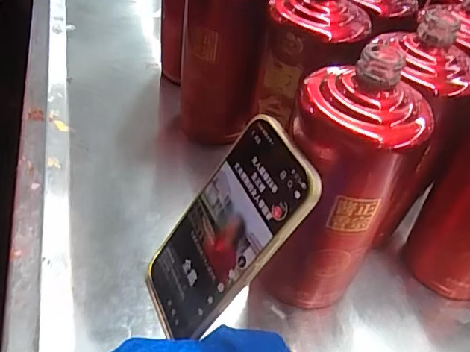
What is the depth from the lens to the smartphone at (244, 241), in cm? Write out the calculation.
Edges: (297, 146), (163, 331)
Actual span parallel to the image plane ≈ 15.1 cm
Apparent span = √((297 − 163)² + (331 − 146)²) = 228 px
Focal length ≈ 490 px
Depth = focal length × actual span ÷ apparent span = 490 × 15.1 ÷ 228 = 32.5 cm
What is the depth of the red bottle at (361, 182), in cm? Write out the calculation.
Edges: (381, 43), (313, 308)
Actual span parallel to the image plane ≈ 18.6 cm
Apparent span = √((381 − 313)² + (308 − 43)²) = 274 px
Depth = focal length × actual span ÷ apparent span = 490 × 18.6 ÷ 274 = 33.3 cm
